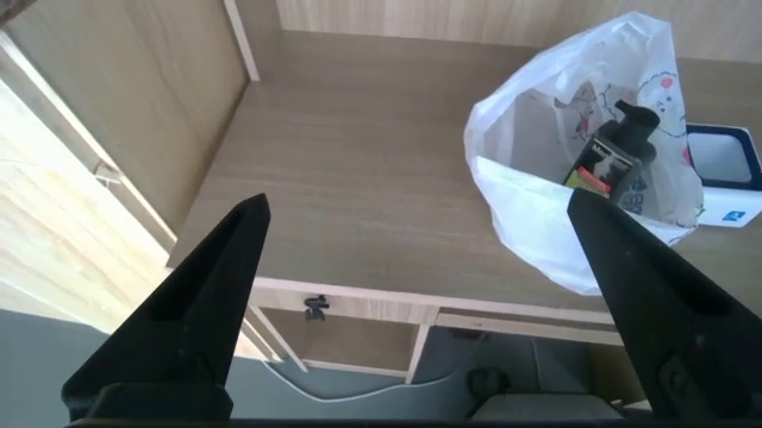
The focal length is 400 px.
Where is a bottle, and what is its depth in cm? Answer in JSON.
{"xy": [614, 156], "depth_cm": 42.8}
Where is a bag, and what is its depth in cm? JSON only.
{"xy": [532, 124], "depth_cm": 54.8}
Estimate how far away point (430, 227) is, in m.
0.475
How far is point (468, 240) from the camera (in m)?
0.466
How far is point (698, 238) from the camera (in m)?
0.477
